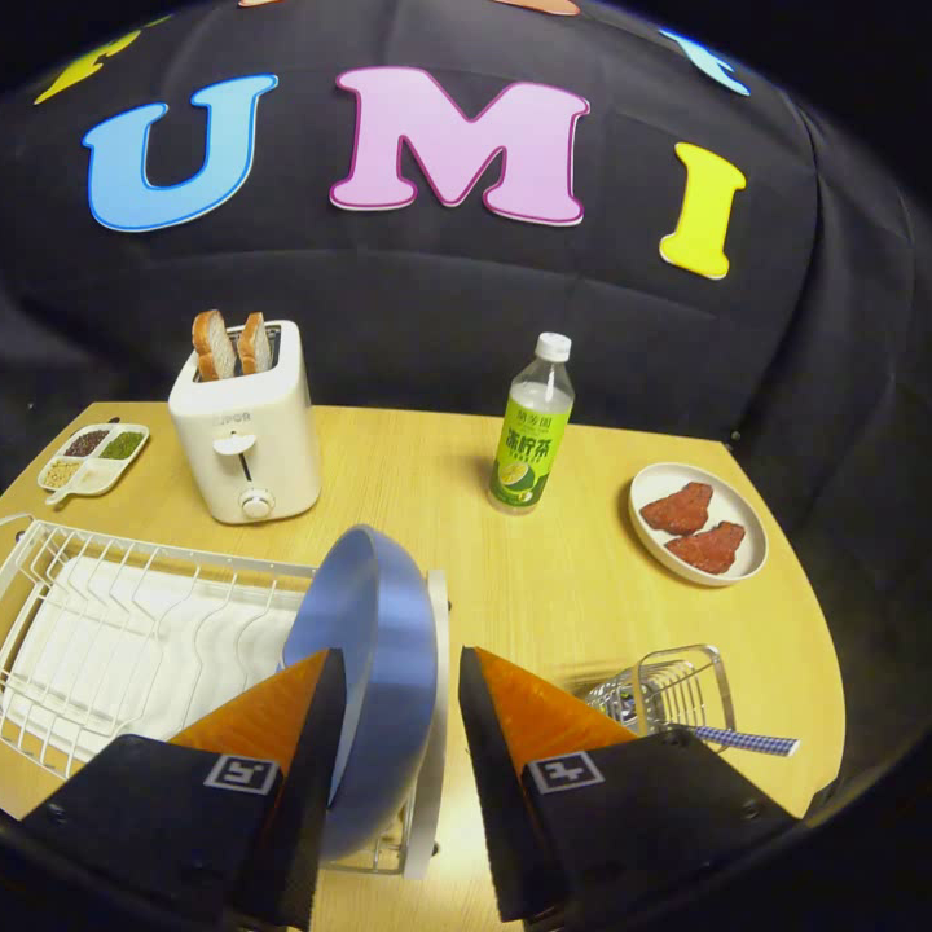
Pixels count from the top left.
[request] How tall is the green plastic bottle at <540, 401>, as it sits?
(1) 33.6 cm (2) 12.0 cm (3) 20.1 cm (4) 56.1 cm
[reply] 3
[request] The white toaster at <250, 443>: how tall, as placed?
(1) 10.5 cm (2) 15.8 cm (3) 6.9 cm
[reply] 2
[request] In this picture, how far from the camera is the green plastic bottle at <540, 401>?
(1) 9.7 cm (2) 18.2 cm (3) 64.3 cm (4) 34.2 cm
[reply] 4
